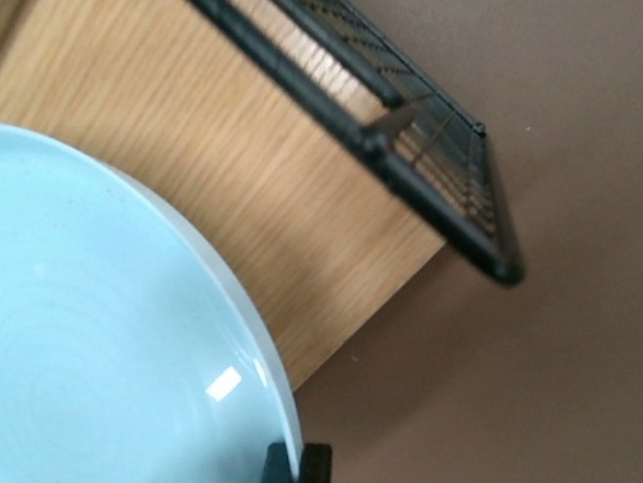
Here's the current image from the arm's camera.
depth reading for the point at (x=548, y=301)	33 cm
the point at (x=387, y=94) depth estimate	13 cm
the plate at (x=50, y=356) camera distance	19 cm
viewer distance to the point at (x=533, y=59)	30 cm
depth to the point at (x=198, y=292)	17 cm
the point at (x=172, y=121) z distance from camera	18 cm
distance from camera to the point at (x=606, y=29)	29 cm
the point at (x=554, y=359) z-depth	34 cm
